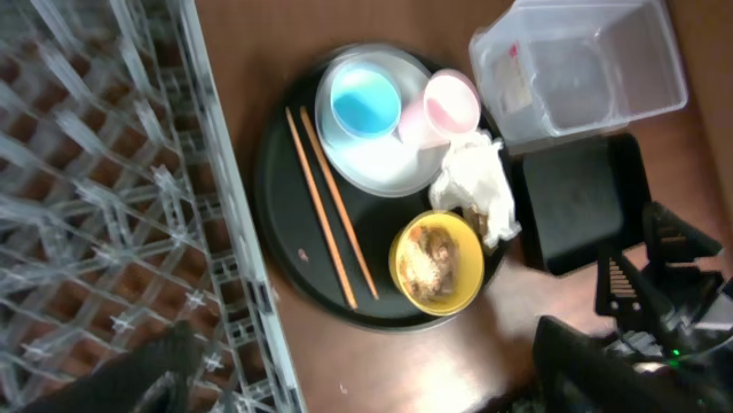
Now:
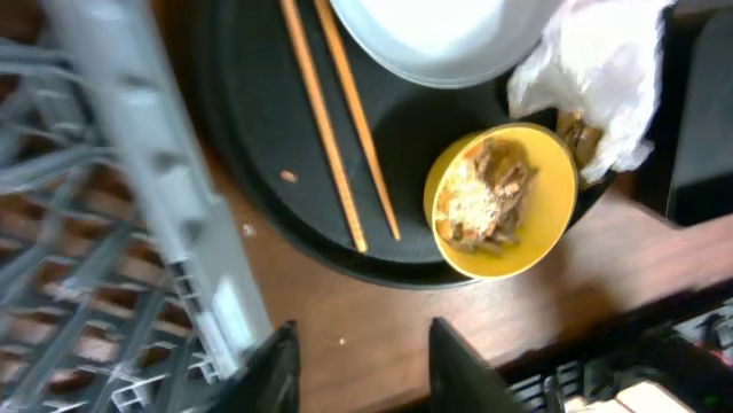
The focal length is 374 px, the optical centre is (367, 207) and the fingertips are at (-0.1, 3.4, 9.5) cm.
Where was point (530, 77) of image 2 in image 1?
[441, 190]
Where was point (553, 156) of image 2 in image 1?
[463, 232]
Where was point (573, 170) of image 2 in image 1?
[477, 240]
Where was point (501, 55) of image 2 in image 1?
[421, 178]
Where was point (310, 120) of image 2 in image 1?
[315, 219]
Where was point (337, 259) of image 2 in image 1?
[338, 313]
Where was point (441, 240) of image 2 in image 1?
[406, 293]
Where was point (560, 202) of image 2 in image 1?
[474, 261]
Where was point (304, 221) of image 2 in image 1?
[316, 289]
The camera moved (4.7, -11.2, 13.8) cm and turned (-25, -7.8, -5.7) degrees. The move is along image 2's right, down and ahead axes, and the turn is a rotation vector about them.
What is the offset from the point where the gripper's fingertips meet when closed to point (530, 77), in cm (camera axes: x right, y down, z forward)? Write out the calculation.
In image 1: (441, 190)
Lens distortion: small
Corrected for the turn = (441, 190) rotated by (25, 7.8, 5.7) degrees = (520, 19)
Disparity in y = 19 - 77 = -58 px
Pixels from centre = 19 - 207 = -188 px
Depth = (focal length * move down - pixels from centre * move ahead) / disparity = (374 * (-11.2) - (-188) * 13.8) / (-58) = (-4188.8 - (-2594.4)) / (-58) = -1594.4 / (-58) = 27.5 cm
Right of the camera ≈ 12.2 cm
Down from the camera ≈ -9.7 cm
Offset = (right, down, depth) - fingertips = (12.2, -9.7, 27.5) - (-0.1, 3.4, 9.5) = (12.3, -13.1, 18.0) cm
Between the fingers? no
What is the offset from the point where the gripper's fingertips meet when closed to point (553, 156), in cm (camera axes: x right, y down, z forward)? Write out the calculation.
In image 1: (463, 232)
Lens distortion: small
Corrected for the turn = (463, 232) rotated by (25, 7.8, 5.7) degrees = (534, 73)
Disparity in y = 73 - 156 = -83 px
Pixels from centre = 73 - 207 = -134 px
Depth = (focal length * move down - pixels from centre * move ahead) / disparity = (374 * (-11.2) - (-134) * 13.8) / (-83) = (-4188.8 - (-1849.2)) / (-83) = -2339.6 / (-83) = 28.2 cm
Right of the camera ≈ 14.2 cm
Down from the camera ≈ -3.9 cm
Offset = (right, down, depth) - fingertips = (14.2, -3.9, 28.2) - (-0.1, 3.4, 9.5) = (14.3, -7.3, 18.7) cm
Between the fingers? no
